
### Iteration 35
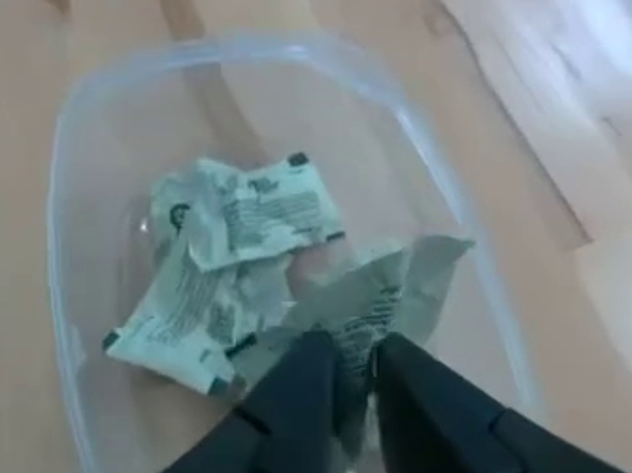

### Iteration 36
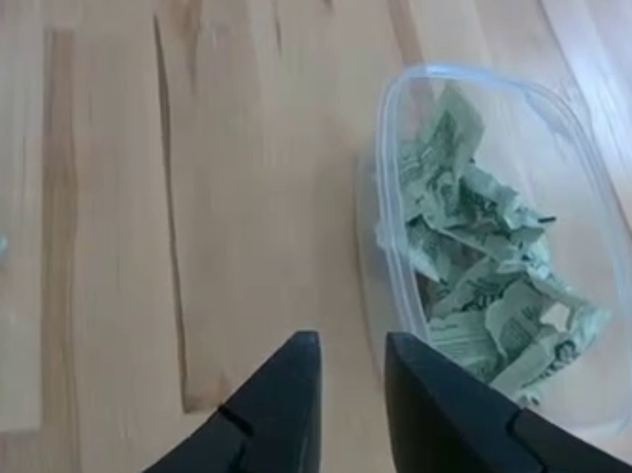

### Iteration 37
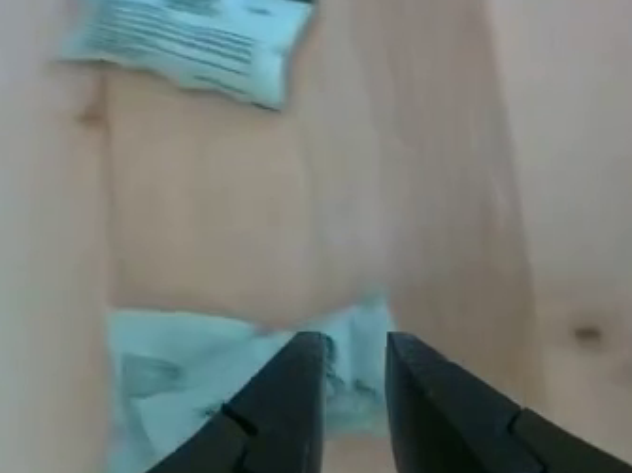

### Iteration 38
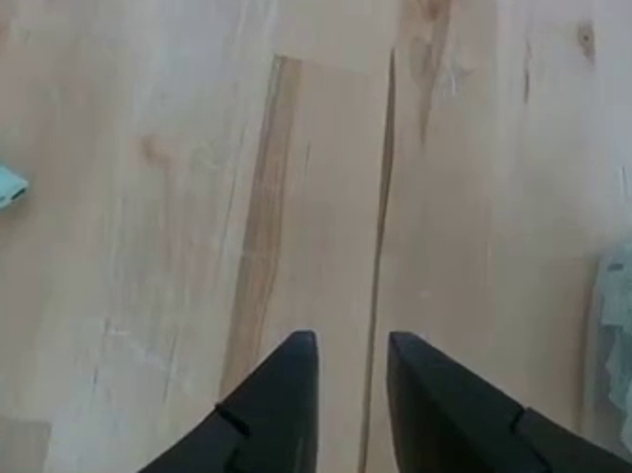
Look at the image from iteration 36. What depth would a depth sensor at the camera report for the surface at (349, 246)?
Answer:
It's about 251 mm away.
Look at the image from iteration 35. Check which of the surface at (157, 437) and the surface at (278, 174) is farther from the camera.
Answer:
I think the surface at (278, 174).
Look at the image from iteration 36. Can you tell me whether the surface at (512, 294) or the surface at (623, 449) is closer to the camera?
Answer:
The surface at (512, 294) is the nearer one.
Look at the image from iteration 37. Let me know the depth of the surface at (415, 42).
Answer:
About 131 mm from the camera.
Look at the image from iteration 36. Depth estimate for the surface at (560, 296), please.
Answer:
The depth is 216 mm.
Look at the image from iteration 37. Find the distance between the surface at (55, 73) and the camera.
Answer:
Approximately 148 mm.
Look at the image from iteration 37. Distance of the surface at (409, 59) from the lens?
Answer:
131 mm.
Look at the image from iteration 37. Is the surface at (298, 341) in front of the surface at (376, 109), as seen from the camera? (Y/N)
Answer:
Y
